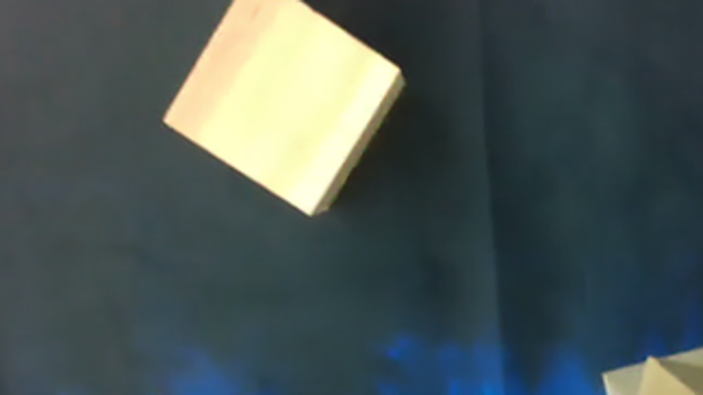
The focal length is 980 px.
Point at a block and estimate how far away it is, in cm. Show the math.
Position in the image: (289, 90)
Endpoints: (207, 46), (365, 145)
Size in pixels = √((365 − 207)² + (145 − 46)²) = 186 px
Physical size ≈ 6.3 cm
Depth = focal length × physical size / size in pixels = 980 × 6.3 / 186 = 33.2 cm
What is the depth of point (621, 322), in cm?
41.4
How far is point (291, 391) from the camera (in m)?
0.414
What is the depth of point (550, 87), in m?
0.398
